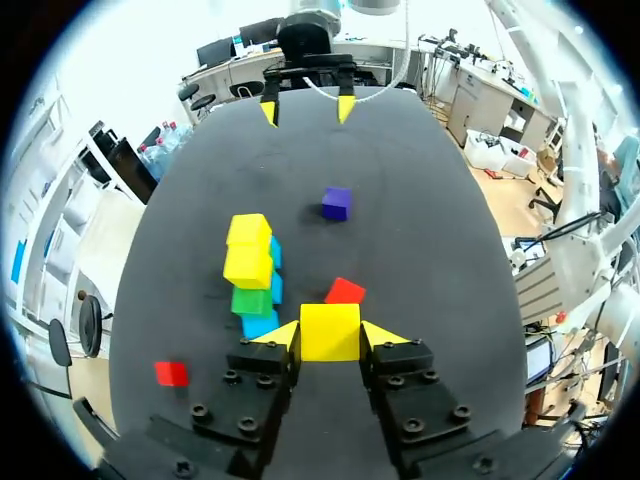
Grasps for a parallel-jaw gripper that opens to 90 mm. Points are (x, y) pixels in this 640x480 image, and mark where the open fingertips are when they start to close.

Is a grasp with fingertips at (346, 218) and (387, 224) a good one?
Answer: No

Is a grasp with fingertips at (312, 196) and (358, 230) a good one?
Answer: Yes

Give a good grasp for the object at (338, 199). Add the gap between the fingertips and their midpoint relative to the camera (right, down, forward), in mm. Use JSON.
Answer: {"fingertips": [[318, 204], [357, 211]], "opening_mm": 54, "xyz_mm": [11, -49, 282]}

